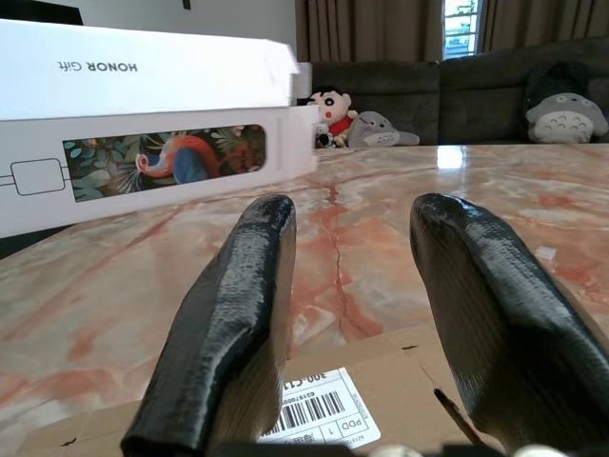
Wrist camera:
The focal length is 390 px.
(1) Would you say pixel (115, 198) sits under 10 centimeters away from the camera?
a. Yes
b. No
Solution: b
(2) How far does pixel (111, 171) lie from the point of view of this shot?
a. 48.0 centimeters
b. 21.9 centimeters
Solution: b
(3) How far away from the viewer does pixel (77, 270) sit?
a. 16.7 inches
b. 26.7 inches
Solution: a
